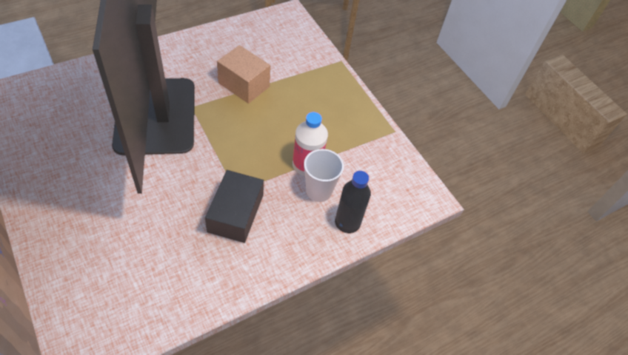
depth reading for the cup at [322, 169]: 44.2 in
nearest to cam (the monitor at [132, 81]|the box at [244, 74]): The monitor
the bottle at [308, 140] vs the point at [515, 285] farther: The point at [515, 285]
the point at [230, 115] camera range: 48.5 in
